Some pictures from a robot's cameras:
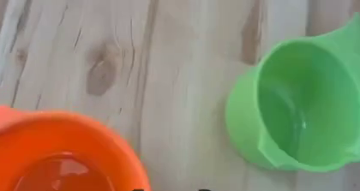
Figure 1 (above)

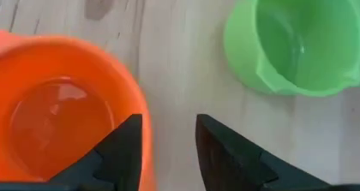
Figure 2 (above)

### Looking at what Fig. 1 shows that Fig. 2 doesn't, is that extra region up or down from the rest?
up

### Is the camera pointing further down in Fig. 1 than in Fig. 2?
no

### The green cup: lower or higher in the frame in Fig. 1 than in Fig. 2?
lower

